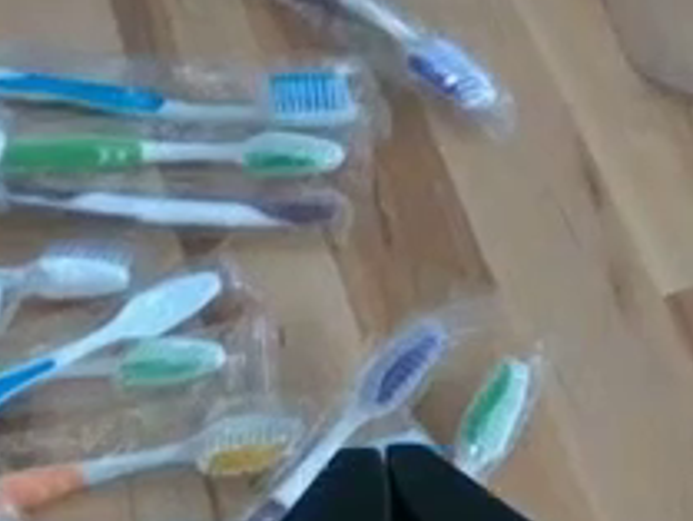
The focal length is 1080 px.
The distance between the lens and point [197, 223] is 33.2 cm.
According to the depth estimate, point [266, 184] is 33.6 cm from the camera.
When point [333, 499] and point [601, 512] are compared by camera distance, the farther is point [601, 512].
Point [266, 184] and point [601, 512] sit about 13.9 cm from each other.
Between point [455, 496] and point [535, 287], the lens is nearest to point [455, 496].
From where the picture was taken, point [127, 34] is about 37.0 cm away.
